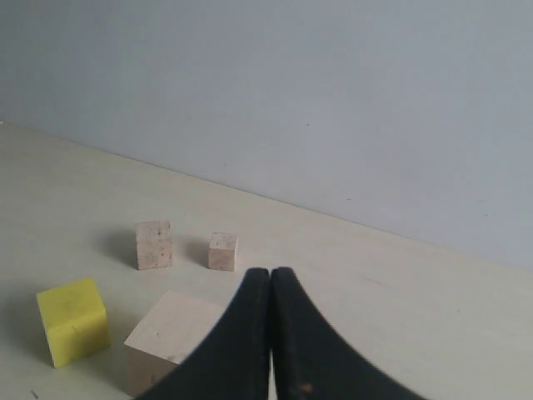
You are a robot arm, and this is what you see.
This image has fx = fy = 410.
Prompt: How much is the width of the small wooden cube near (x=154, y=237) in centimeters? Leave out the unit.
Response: 4.8

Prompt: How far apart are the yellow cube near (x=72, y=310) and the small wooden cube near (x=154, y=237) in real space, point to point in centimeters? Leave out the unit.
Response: 16.3

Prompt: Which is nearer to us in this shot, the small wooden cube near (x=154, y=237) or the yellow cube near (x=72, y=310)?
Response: yellow cube

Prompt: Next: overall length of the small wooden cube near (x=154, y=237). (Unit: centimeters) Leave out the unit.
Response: 6.8

